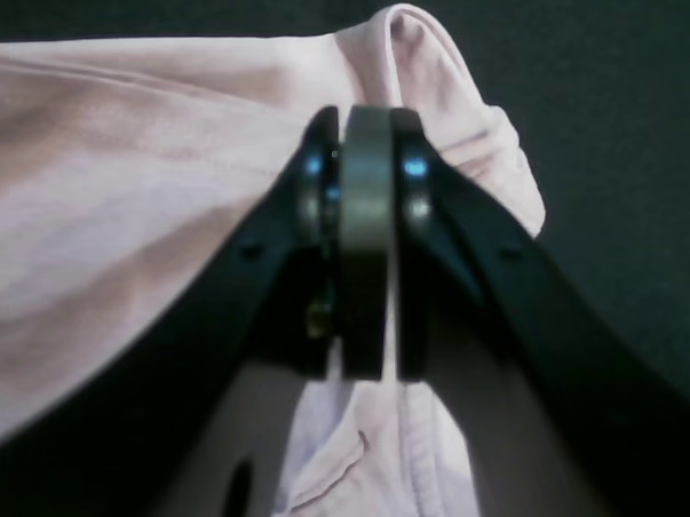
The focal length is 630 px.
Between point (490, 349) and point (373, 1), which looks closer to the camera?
point (490, 349)

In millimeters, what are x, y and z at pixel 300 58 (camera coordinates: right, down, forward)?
(-12, -55, 170)

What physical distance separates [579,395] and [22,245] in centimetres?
14.7

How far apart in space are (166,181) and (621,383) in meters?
0.133

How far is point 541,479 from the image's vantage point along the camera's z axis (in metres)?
0.064

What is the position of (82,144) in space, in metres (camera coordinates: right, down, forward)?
(-0.067, -0.030, 0.163)

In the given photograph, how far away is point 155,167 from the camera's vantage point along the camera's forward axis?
0.167 meters

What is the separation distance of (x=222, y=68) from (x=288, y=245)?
99 mm

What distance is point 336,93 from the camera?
17.2 cm

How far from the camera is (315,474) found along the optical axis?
7.06 inches

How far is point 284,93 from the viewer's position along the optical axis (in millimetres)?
170

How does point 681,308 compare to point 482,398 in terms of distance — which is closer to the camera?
point 482,398

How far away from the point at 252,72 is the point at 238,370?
4.73 inches

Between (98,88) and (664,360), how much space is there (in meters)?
0.193

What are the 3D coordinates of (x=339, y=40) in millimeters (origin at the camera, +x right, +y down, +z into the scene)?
(-1, -61, 172)

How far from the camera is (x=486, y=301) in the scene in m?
0.076

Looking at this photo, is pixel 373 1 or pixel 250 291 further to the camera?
pixel 373 1

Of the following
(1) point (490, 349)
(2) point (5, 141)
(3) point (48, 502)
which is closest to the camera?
(3) point (48, 502)

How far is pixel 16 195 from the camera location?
0.535 feet

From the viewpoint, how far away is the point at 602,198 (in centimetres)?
19.9

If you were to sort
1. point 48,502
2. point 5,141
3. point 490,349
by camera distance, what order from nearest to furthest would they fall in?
point 48,502
point 490,349
point 5,141

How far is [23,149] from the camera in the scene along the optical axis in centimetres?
16.2
